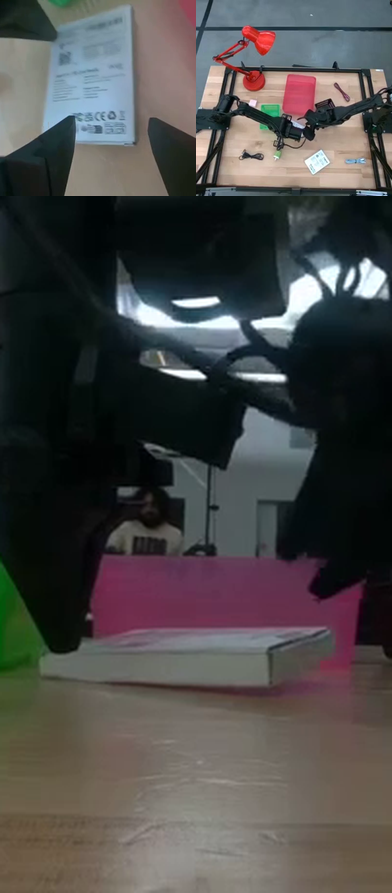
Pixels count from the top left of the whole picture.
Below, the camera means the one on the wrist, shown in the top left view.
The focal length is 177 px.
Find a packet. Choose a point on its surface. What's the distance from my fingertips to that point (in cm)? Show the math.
Where the fingertips would meet: pixel (117, 127), depth ≈ 10.9 cm
Packet: pixel (91, 71), depth ≈ 15.2 cm
Forward = object depth - fingertip depth = 15.2 - 10.9 = 4.3 cm
Right of the fingertips ≈ -1.8 cm
Down from the fingertips ≈ -4.1 cm
Total distance = √(forward² + right² + down²) = √(4.3² + (-1.8)² + (-4.1)²) = 6.2 cm
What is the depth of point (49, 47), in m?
0.193
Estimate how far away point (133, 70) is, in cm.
14.0
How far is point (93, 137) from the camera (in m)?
0.137
